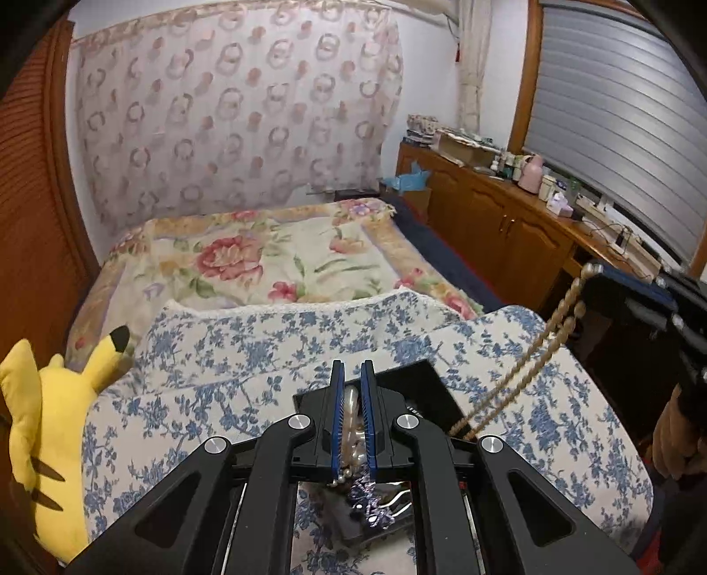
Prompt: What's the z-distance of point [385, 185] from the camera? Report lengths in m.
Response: Point [385, 185] appears at a camera distance of 1.835 m.

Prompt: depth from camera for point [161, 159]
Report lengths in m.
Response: Point [161, 159] sits 1.256 m from the camera.

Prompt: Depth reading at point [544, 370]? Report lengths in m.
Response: The distance between the lens and point [544, 370] is 0.310 m.

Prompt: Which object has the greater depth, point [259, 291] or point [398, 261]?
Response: Between point [259, 291] and point [398, 261], the one lying at greater depth is point [398, 261].

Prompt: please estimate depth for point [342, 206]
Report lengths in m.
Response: The distance from the camera to point [342, 206] is 1.262 m.

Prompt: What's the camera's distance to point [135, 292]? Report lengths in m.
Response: In this image, the depth of point [135, 292] is roughly 0.666 m.

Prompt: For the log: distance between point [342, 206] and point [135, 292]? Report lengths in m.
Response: The segment joining point [342, 206] and point [135, 292] has a length of 0.977 m.

